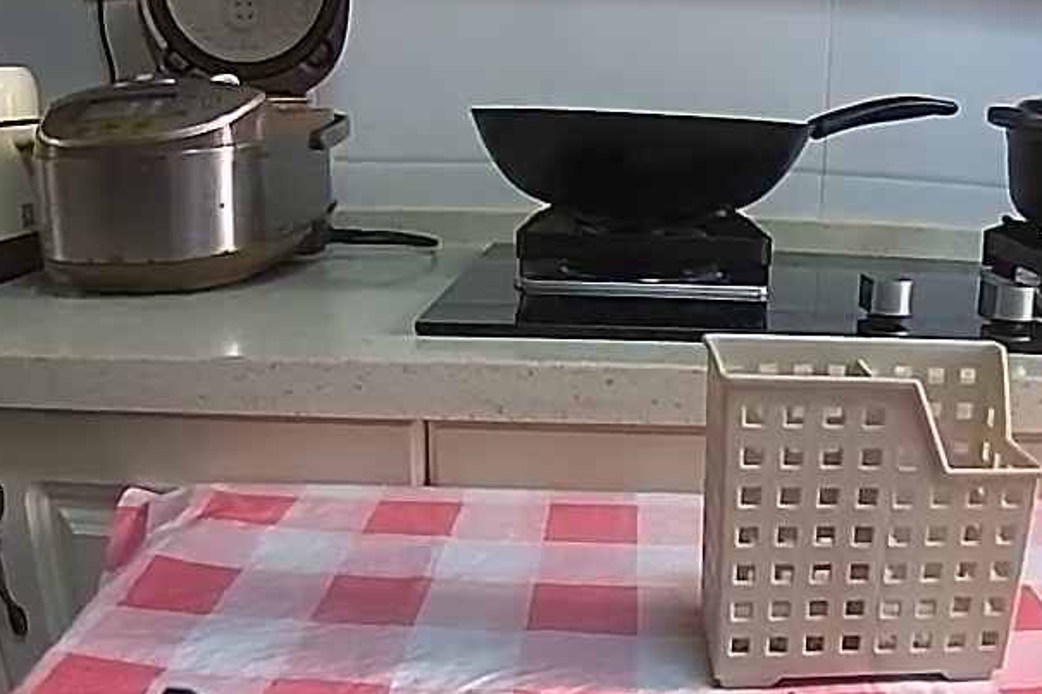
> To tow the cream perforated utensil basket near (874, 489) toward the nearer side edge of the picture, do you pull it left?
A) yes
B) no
B
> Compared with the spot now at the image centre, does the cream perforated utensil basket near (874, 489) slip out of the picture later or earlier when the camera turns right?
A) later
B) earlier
A
